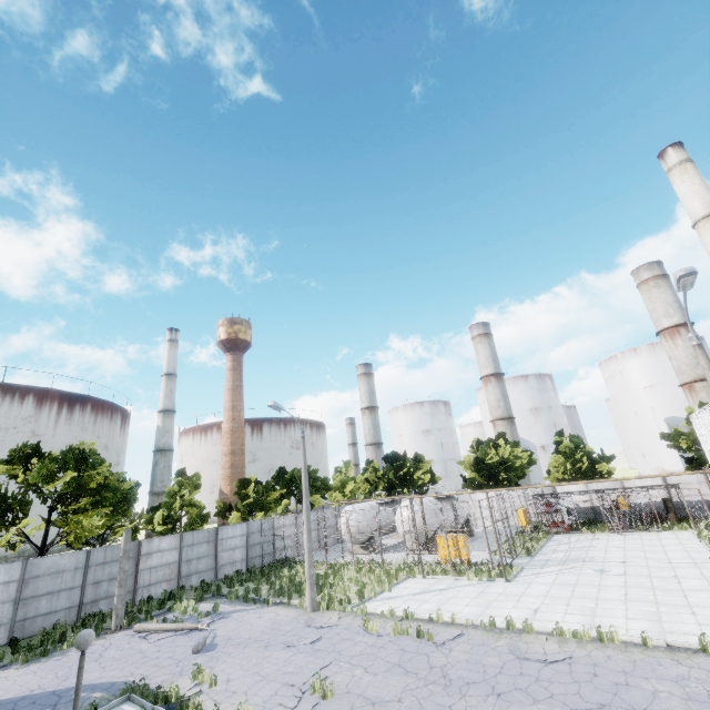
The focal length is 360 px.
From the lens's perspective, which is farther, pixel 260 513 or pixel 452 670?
pixel 260 513

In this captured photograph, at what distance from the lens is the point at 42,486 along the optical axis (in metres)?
20.3

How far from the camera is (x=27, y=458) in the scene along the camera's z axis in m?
20.9

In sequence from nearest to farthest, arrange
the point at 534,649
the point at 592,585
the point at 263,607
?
the point at 534,649 → the point at 592,585 → the point at 263,607

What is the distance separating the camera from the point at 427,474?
150 ft

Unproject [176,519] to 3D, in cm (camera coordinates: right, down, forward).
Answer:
(-1460, 1351, 2911)

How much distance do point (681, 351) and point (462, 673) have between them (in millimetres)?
81303

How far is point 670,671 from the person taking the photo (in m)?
9.45

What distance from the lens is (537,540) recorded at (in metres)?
26.6

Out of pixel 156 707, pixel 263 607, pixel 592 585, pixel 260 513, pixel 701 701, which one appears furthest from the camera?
pixel 260 513

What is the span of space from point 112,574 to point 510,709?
76.7 feet

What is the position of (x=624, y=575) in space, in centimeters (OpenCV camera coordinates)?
(1337, 1094, 1764)

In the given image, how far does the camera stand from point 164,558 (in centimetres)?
2447

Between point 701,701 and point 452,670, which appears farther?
point 452,670

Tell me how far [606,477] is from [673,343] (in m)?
50.9

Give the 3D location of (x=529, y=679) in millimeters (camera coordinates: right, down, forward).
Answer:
(4830, 8969, 9812)

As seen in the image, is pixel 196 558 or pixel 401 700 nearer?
pixel 401 700

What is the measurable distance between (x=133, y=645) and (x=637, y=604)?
21260 mm

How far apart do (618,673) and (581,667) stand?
2.88 ft

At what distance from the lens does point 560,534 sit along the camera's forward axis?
29984 mm

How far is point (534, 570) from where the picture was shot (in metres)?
20.2

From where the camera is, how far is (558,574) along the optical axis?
19031mm

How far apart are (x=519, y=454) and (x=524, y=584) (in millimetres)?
26848
